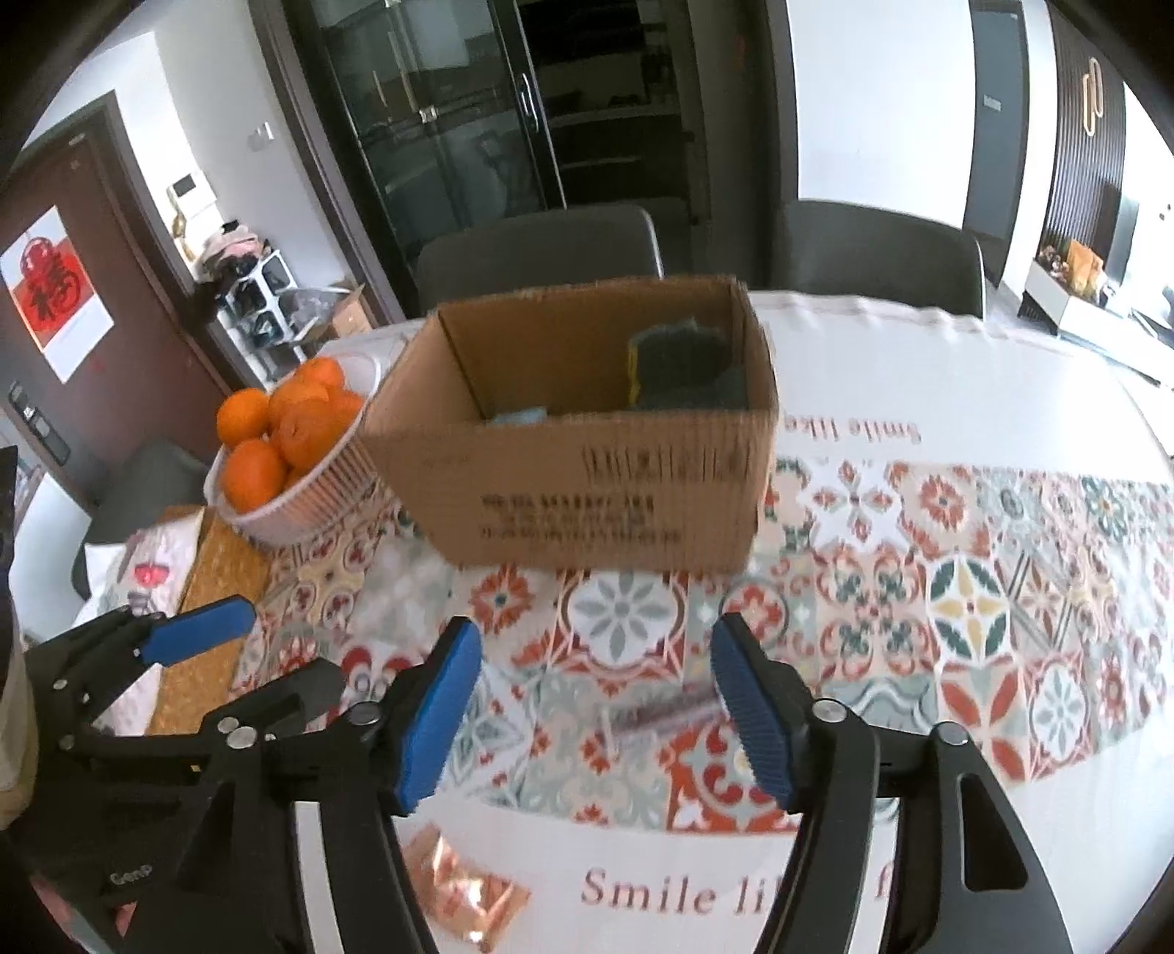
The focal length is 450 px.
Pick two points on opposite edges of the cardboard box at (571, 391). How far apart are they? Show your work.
True size: about 20.1 cm
Opposite edges: (566, 566), (574, 287)
Apparent size = sqrt((574 - 566)^2 + (566 - 287)^2) = 279 px
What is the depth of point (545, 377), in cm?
36.3
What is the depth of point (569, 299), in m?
0.302
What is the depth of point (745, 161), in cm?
110.9
